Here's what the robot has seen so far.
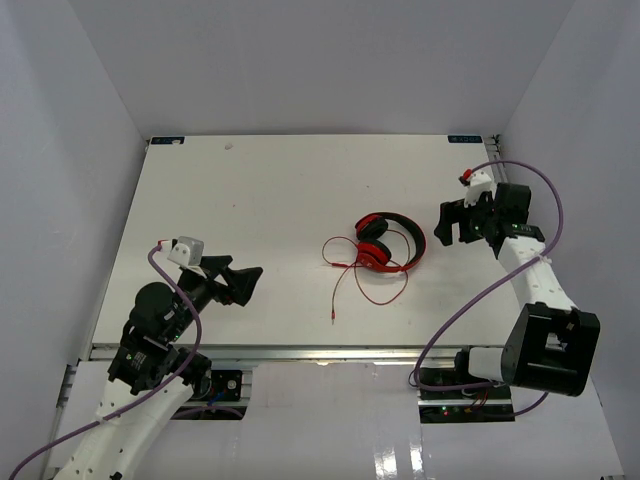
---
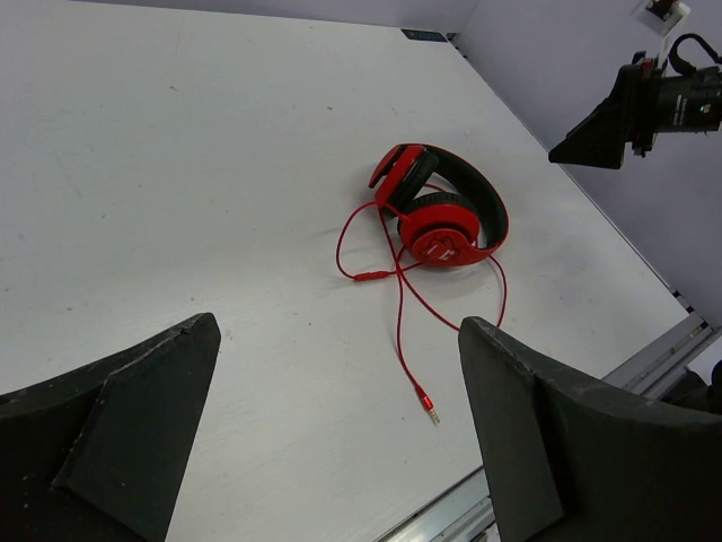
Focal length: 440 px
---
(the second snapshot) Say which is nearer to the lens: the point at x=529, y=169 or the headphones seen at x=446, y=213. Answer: headphones seen at x=446, y=213
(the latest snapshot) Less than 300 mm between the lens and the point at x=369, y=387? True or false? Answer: False.
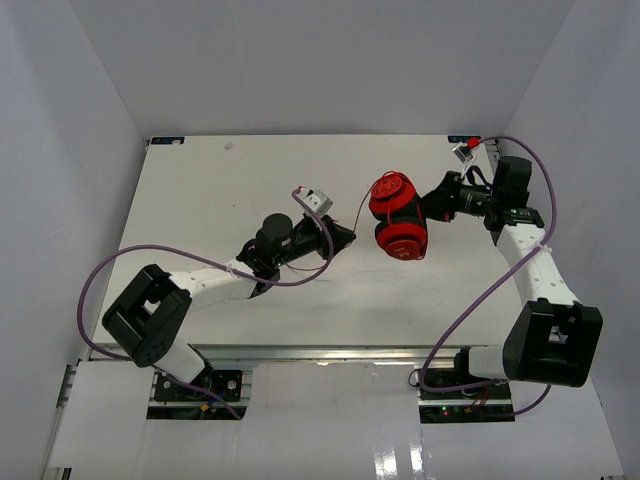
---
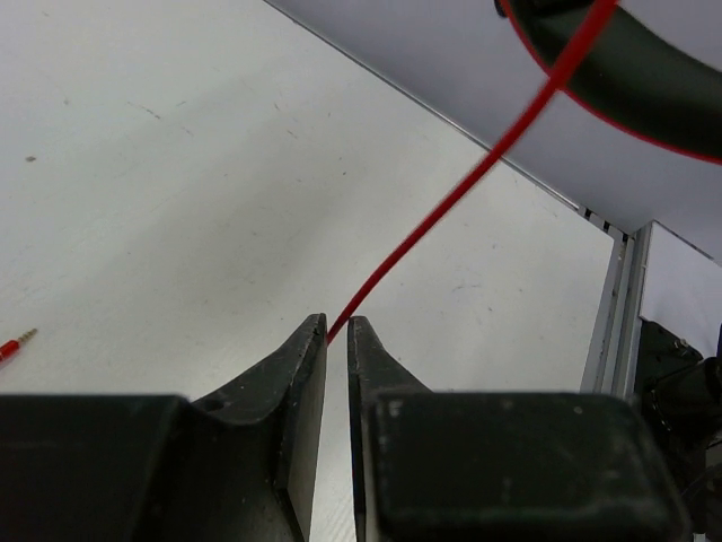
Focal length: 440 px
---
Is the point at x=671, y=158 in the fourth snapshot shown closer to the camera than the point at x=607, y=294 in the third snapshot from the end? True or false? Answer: True.
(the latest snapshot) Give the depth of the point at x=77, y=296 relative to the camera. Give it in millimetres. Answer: 298
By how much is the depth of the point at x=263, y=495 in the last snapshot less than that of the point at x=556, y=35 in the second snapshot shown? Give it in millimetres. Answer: 726
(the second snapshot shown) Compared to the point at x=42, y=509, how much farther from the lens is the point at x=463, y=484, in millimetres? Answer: 320
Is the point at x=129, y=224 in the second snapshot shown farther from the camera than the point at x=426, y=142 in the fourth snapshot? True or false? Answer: False.
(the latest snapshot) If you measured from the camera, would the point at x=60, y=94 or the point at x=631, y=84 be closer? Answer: point at x=631, y=84
